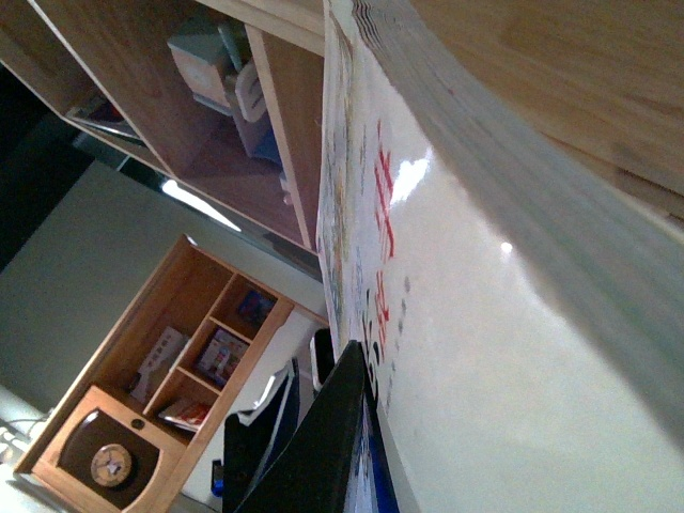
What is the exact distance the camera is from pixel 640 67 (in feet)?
0.88

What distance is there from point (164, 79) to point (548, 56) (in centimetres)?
63.8

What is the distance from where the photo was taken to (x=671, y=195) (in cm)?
26.1

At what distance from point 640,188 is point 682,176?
2.2 centimetres

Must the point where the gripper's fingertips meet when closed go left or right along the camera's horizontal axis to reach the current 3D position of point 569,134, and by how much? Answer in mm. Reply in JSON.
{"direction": "right", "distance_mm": 133}

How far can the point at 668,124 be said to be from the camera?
0.841 ft

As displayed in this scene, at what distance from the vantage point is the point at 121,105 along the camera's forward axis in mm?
669

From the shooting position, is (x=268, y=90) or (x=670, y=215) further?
(x=268, y=90)

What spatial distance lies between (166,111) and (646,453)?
2.767ft

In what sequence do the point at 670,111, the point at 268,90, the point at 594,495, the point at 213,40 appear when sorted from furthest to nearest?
the point at 213,40 → the point at 268,90 → the point at 670,111 → the point at 594,495

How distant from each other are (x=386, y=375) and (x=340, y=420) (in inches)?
0.53

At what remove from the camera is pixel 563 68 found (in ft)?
0.88

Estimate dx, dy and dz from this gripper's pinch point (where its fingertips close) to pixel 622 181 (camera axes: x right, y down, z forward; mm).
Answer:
(172, -74, 170)

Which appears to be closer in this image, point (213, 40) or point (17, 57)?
point (213, 40)

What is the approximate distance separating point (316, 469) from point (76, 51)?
682mm

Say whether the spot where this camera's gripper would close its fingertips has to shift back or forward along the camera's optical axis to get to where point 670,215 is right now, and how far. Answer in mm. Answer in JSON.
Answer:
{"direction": "forward", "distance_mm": 177}

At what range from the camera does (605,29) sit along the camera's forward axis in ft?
0.91

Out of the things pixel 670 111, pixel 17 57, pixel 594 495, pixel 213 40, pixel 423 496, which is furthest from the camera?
pixel 17 57

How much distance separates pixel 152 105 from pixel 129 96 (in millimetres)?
53

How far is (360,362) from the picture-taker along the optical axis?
0.09 metres

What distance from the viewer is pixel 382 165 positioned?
0.08 m

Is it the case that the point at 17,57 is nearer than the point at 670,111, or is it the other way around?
the point at 670,111

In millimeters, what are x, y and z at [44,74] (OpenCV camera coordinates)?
(-595, -375, 844)

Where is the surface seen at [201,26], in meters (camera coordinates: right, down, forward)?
(-0.179, -0.300, 0.539)

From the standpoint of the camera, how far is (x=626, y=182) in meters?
0.27

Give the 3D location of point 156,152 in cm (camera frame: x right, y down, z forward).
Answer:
(-35.1, -20.7, 80.4)

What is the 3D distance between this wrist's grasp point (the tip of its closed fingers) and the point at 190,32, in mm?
576
